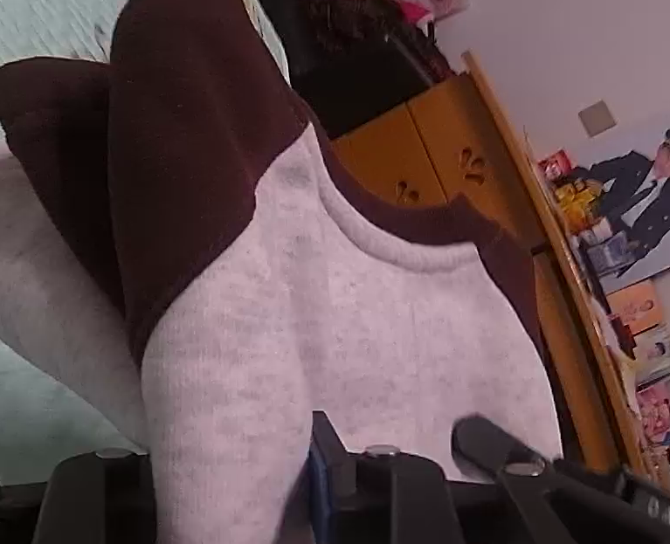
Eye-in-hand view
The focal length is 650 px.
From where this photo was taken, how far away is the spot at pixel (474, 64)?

1.284 m.

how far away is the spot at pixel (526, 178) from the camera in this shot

1.192 m.

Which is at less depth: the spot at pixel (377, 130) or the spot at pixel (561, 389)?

The spot at pixel (561, 389).

